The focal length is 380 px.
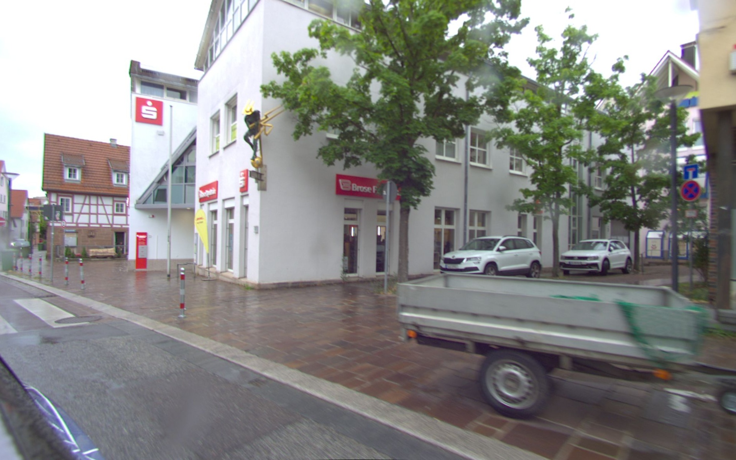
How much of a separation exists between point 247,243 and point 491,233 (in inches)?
423

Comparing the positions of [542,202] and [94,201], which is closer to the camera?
[542,202]

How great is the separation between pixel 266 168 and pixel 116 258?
1110 inches

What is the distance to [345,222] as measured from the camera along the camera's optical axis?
12.7 meters

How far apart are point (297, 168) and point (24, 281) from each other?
13.8 m

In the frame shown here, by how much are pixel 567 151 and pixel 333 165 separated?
10.1m

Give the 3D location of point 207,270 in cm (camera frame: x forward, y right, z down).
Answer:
(1588, -641, 167)

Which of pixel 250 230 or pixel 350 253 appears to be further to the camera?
pixel 350 253

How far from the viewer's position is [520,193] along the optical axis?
16.5m

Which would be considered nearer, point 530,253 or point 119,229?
point 530,253

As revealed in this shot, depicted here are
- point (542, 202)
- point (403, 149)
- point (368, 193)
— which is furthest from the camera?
point (542, 202)

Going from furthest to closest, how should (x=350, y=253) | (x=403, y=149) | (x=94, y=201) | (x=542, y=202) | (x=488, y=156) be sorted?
(x=94, y=201), (x=488, y=156), (x=542, y=202), (x=350, y=253), (x=403, y=149)

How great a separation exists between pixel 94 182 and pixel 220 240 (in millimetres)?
27239

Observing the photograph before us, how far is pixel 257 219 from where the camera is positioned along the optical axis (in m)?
11.1

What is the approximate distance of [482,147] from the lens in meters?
18.5

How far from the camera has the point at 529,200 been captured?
19041 millimetres

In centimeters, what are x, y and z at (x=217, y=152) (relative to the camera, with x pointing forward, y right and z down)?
(1588, -599, -307)

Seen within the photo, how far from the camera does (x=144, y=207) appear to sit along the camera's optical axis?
62.8 ft

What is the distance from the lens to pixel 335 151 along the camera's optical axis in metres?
10.4

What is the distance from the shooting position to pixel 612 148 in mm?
22210

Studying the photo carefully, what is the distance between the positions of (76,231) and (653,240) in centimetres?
4777

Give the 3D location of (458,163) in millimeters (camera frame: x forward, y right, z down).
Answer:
(16281, 4086, -2692)

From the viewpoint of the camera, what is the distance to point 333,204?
12352 millimetres
